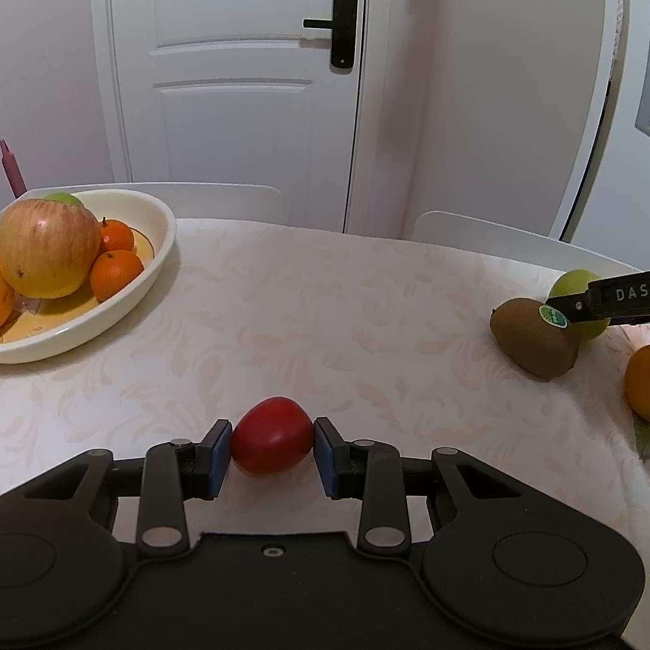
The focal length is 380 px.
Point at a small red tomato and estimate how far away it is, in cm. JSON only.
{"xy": [273, 435], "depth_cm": 14.0}
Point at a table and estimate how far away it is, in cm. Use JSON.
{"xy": [330, 316], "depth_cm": 23.9}
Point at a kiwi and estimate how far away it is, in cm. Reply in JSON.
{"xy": [533, 341], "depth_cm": 19.1}
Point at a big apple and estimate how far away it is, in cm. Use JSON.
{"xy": [47, 248], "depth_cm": 18.6}
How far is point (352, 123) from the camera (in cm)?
96.9
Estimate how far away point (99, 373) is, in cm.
20.3
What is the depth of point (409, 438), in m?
0.178
